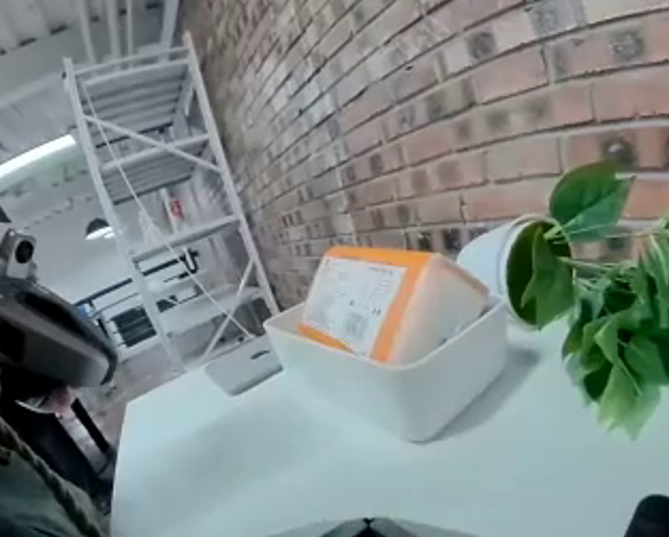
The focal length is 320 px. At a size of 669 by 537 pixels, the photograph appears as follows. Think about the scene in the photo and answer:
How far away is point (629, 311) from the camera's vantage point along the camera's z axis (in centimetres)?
13.9

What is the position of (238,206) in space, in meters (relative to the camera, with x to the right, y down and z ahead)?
(-0.478, -0.318, 1.665)

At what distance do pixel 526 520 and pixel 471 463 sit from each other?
0.05 m

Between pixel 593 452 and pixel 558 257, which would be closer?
pixel 593 452

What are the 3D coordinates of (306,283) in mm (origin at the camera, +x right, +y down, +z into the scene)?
(-112, 57, 1317)

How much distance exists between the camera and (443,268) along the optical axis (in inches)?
7.73

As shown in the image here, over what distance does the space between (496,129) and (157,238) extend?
151.3 cm

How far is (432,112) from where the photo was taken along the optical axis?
0.55m

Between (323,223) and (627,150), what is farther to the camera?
(323,223)

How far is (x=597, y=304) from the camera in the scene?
0.16m

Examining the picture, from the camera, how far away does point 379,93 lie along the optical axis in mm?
645

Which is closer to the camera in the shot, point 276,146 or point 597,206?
point 597,206

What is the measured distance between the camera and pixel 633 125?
11.27 inches

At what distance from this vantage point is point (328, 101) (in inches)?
31.60

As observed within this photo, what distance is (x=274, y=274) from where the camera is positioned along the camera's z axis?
1668 mm

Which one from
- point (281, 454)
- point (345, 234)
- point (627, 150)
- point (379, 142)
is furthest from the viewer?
point (345, 234)

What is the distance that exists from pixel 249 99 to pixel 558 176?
1132 millimetres

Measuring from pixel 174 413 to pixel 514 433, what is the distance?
13.43 inches

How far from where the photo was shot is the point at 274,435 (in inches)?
9.18

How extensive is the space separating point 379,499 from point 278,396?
16.6cm

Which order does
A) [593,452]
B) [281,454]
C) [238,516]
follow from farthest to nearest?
[281,454]
[238,516]
[593,452]

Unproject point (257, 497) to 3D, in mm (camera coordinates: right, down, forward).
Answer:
(-55, 142, 172)

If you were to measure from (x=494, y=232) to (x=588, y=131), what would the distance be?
0.669 feet
